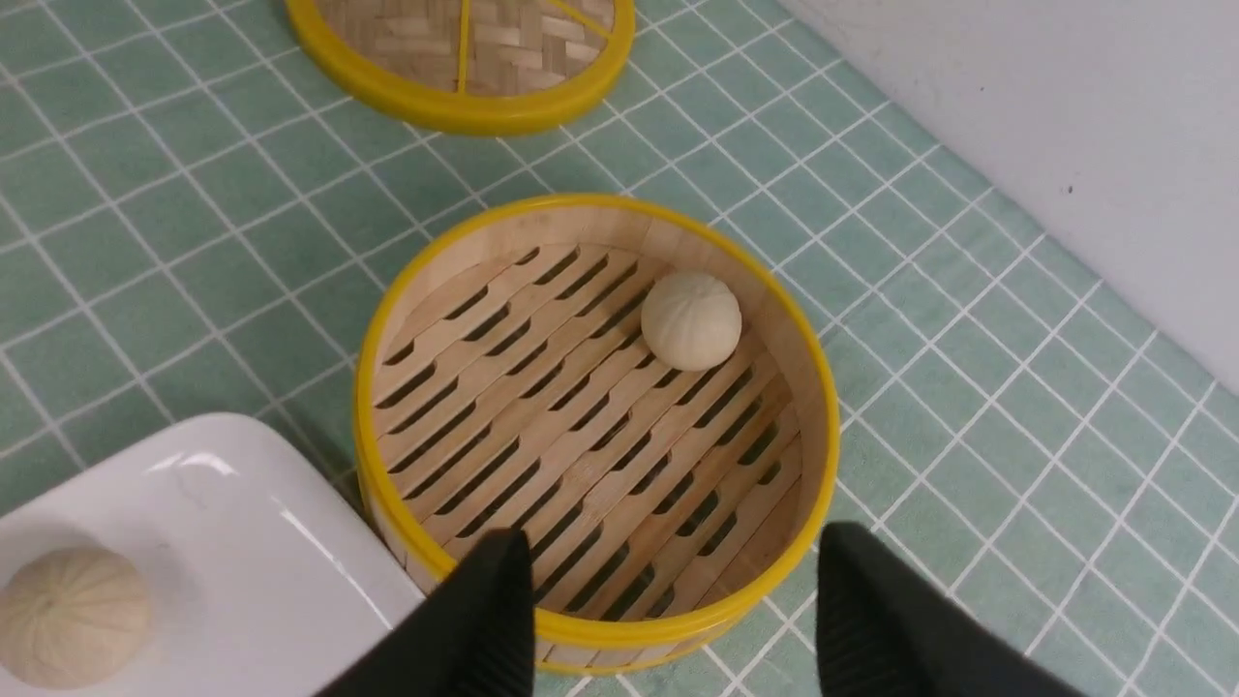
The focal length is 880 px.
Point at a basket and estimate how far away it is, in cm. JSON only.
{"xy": [655, 468], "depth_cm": 43.3}
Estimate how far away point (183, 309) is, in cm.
44.5
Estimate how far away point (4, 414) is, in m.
0.40
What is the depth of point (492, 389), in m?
0.43
